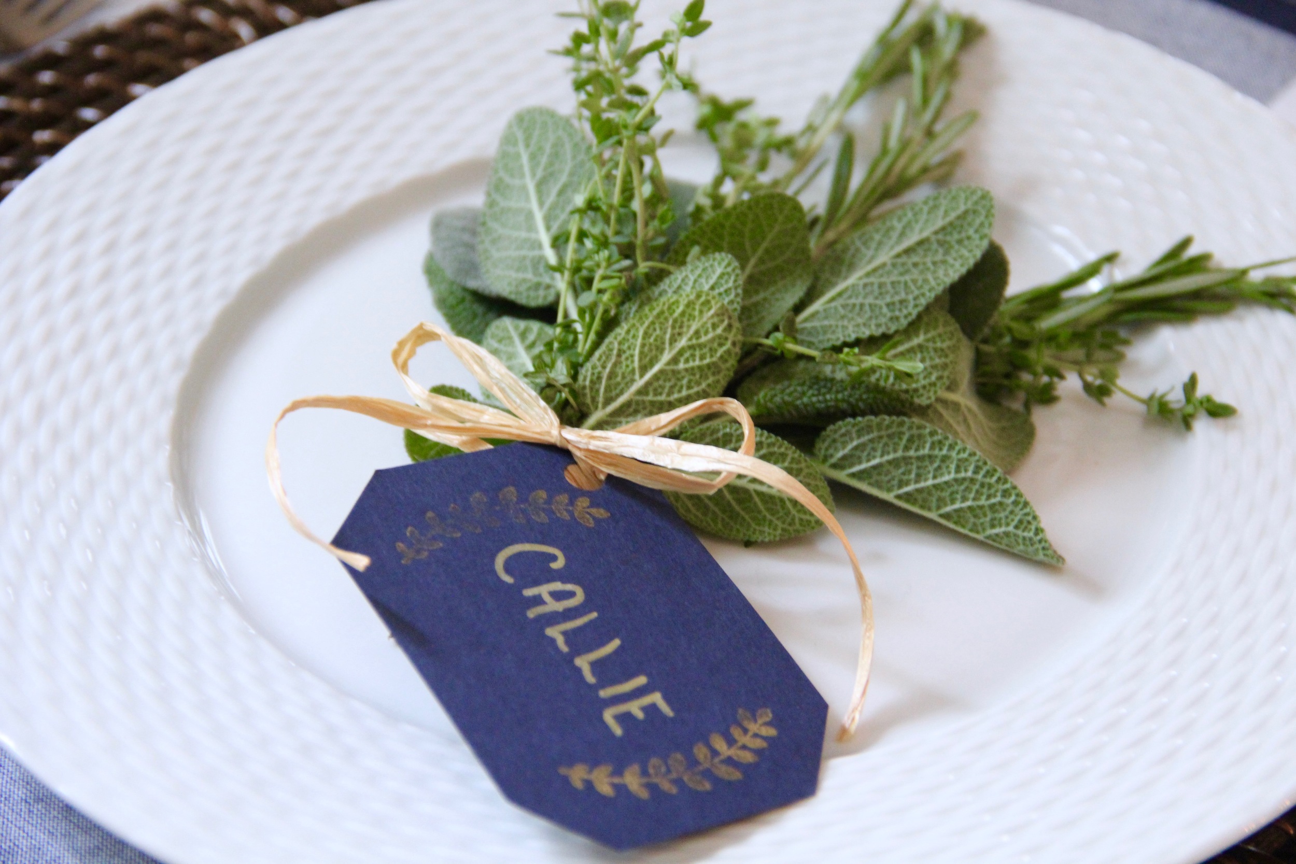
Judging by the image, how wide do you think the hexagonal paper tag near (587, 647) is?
2.1 inches.
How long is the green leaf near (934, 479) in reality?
2.0 inches.
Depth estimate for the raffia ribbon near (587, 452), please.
10.2 inches.
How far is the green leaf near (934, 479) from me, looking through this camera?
10.5 inches.
